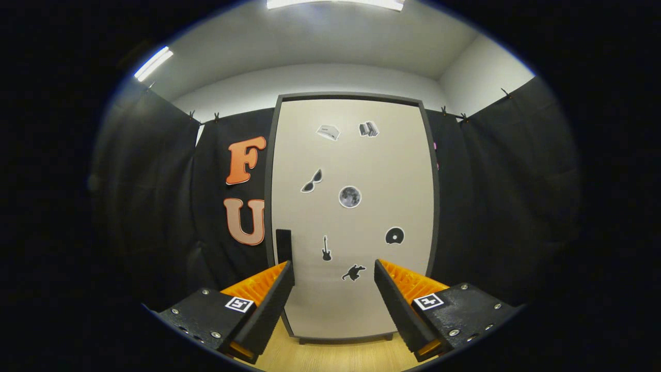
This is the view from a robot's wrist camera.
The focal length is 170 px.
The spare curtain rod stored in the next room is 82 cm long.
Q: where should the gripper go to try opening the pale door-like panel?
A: The dark handle at its left edge
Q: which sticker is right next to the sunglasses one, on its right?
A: The round moon-like one
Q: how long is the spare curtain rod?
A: The spare curtain rod is 82 cm long.
Q: How far is the dark handle at (283, 245) from where the picture was taken? No need to be exact.
A: Approx. 28 cm
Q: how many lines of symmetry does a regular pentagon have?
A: A regular pentagon has five lines of symmetry.
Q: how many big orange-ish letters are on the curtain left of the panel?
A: Two
